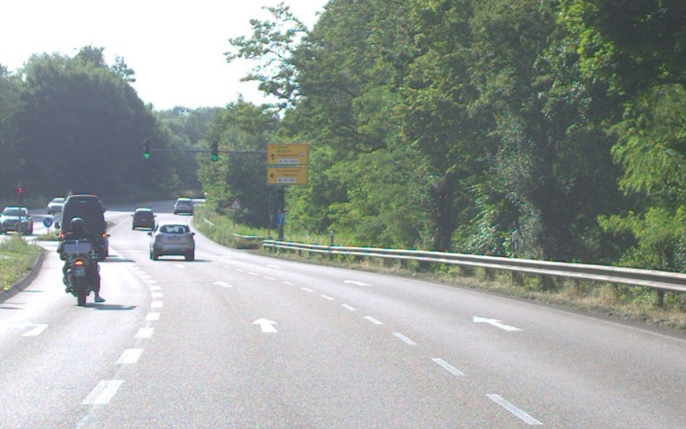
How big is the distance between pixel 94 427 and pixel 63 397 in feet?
9.93

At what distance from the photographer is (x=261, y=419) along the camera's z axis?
18.0 metres

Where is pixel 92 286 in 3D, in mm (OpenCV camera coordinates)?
(-5013, 1424, 44545)

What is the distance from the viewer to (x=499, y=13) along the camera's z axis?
59004mm

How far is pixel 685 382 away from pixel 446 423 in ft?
16.2

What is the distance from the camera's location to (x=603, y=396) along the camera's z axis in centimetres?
2022

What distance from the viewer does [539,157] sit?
200 feet

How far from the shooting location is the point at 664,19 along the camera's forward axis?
37.5 metres

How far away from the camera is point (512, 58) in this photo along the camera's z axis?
59751 mm

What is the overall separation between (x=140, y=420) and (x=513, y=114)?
5025cm

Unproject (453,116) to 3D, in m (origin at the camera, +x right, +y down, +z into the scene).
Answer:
(3.40, -2.96, 68.33)

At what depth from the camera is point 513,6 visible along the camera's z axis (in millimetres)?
59909

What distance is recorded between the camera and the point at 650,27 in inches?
1463

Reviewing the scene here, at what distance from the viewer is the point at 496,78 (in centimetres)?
5936

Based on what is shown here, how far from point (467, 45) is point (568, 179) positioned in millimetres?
10004

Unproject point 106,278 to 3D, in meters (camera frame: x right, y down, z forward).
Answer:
(-4.77, 1.29, 44.86)

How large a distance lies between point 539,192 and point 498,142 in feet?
24.3

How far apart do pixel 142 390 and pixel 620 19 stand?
18.0 m
